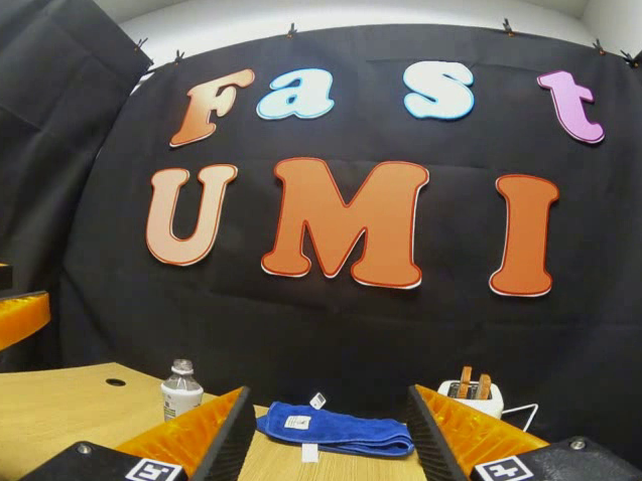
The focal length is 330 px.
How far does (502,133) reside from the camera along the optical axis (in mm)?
678

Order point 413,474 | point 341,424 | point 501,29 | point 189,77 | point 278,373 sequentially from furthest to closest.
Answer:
point 189,77 > point 501,29 > point 278,373 > point 341,424 > point 413,474

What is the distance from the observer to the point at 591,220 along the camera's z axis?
54.8 cm

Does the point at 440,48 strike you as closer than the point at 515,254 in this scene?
No

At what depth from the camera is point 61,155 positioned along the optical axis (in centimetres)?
81.4

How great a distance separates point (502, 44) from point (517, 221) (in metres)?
0.792

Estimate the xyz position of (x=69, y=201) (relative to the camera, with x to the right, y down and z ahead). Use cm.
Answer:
(-87.7, -16.1, 85.6)

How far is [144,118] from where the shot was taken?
3.407ft

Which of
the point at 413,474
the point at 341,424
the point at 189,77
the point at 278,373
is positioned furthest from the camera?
the point at 189,77

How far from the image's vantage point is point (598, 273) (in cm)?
52.3

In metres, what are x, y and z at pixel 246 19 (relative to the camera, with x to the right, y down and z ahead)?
(-0.391, -1.296, 1.248)

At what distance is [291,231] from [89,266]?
72.2 centimetres

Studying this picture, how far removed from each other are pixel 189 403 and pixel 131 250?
639mm

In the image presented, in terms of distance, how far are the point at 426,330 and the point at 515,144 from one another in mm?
555

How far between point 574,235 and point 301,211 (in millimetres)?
650

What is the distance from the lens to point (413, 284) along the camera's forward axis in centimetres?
66.0

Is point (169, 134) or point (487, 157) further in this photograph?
point (169, 134)

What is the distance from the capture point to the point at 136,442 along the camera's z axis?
0.077 m

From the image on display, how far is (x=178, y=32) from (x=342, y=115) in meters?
1.413

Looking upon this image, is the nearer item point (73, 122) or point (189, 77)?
point (73, 122)

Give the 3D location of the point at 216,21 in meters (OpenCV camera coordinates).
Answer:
(-0.578, -1.363, 1.293)

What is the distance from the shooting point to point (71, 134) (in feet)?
2.782

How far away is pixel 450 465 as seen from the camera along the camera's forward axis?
70 mm
